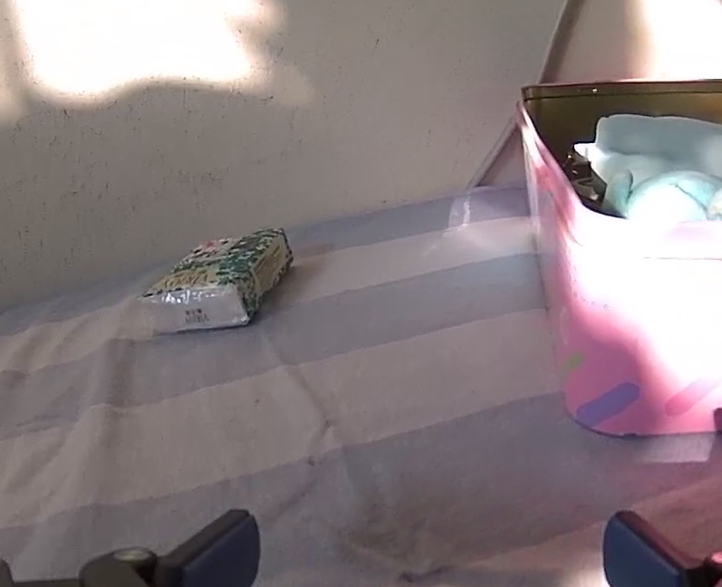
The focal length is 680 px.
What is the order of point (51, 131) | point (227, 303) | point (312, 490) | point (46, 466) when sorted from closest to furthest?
point (312, 490) < point (46, 466) < point (227, 303) < point (51, 131)

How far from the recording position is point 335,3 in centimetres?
39.3

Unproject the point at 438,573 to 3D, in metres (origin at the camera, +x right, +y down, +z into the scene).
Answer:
(0.019, 0.071, 0.162)

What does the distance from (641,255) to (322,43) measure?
29.0 centimetres

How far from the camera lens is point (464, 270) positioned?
12.98 inches

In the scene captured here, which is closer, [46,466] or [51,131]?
[46,466]

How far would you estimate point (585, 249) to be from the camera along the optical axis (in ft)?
0.603

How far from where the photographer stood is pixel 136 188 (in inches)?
16.06

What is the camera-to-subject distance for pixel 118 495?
0.209m

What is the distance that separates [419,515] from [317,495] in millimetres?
33

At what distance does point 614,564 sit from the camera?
121mm

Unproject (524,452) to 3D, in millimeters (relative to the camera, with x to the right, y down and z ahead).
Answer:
(50, 48, 199)

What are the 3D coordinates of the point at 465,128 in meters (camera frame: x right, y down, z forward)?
(0.069, -0.113, 0.448)

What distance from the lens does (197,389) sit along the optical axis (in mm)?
263

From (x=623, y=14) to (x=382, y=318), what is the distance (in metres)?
0.318

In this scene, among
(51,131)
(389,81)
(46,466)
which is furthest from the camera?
(389,81)

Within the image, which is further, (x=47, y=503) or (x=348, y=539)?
(x=47, y=503)

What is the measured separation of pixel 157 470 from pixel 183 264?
144 millimetres

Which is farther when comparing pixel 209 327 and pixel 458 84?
pixel 458 84

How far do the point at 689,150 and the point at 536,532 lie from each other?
0.612ft

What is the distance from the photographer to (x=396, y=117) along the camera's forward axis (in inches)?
17.09

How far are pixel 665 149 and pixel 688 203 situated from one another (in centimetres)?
9.5

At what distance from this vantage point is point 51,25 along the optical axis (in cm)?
35.2
